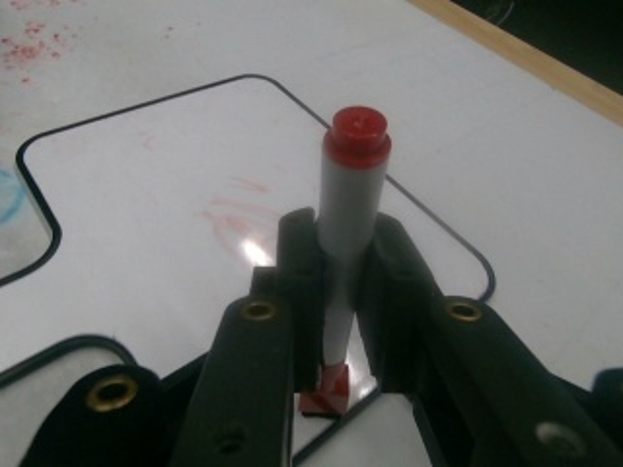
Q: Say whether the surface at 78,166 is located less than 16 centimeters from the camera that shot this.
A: no
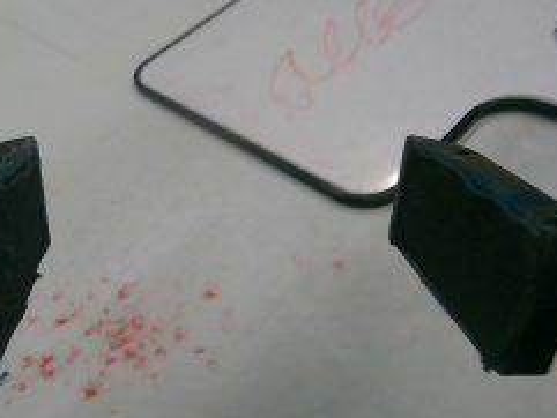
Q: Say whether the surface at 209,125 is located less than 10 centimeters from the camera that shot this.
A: no
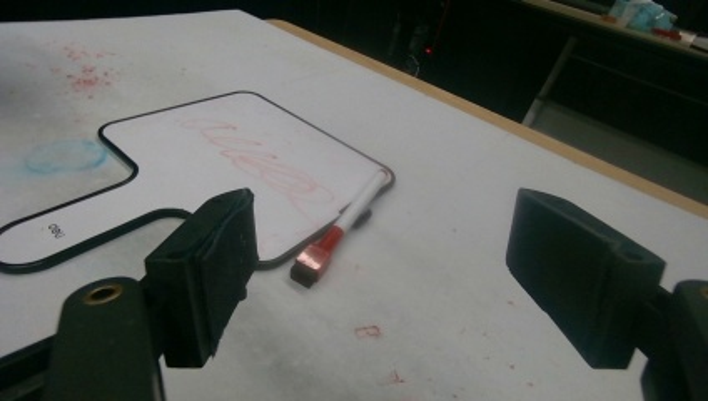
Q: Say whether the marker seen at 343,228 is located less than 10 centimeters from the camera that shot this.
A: no
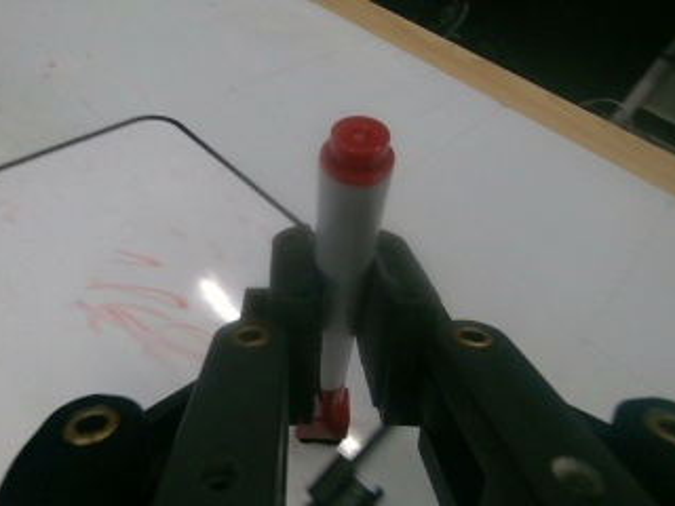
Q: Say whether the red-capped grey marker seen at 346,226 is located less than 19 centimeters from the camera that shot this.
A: yes
